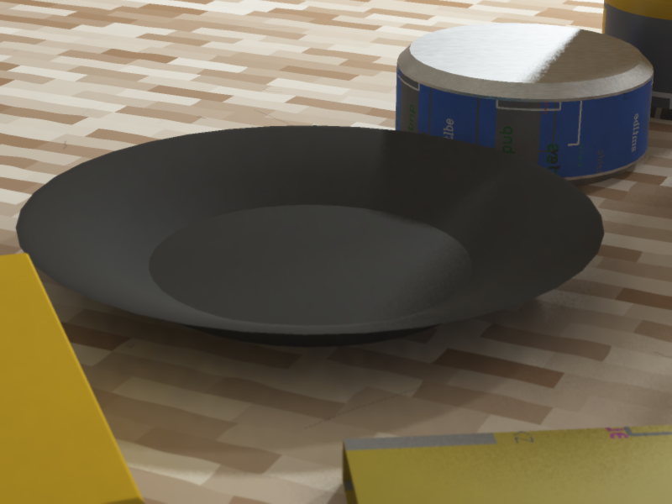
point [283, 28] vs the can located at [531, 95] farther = point [283, 28]
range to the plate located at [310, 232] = 469 mm
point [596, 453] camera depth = 335 mm
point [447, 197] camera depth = 482 mm
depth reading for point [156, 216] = 471 mm
